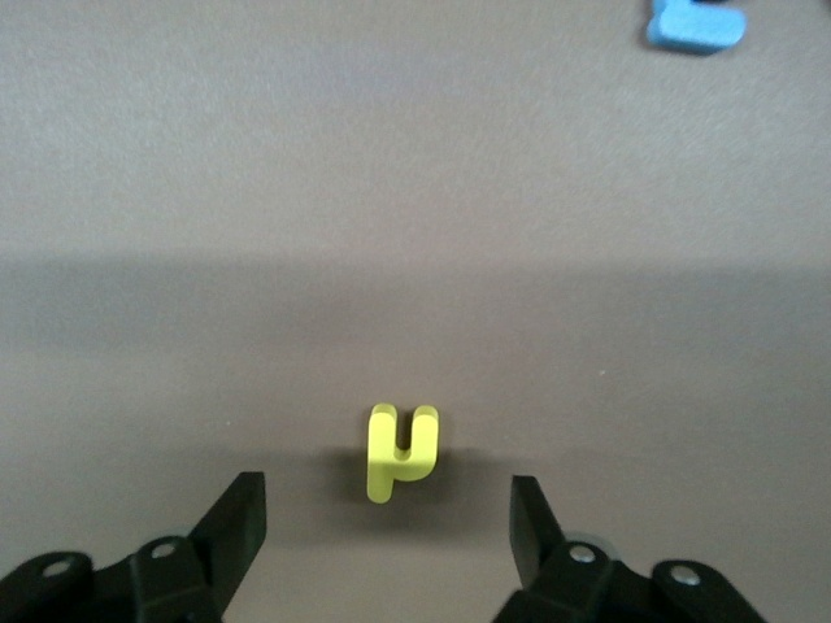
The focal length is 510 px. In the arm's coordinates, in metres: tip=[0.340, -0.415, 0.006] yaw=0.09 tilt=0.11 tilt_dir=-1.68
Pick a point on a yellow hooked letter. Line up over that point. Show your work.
Yellow hooked letter: at (397, 453)
Spot straight below the gripper: (389, 494)
Offset right in the picture ≈ 0.003 m
Offset up in the picture ≈ 0.014 m
Picture right, in the arm's axes = (cos(yaw), sin(yaw)) = (cos(0.09), sin(0.09)) = (0.996, 0.090)
Picture up, in the arm's axes = (-sin(yaw), cos(yaw)) = (-0.090, 0.996)
Move = offset right × picture right + offset up × picture up = 0.003 × (0.996, 0.090) + 0.014 × (-0.090, 0.996) = (0.002, 0.014) m
Goal = tip + move = (0.340, -0.415) + (0.002, 0.014) = (0.342, -0.401) m
Distance to move = √(0.002² + 0.014²) = 0.014 m
Lined up already (within 0.02 m)? 0.014 < 0.02, so yes
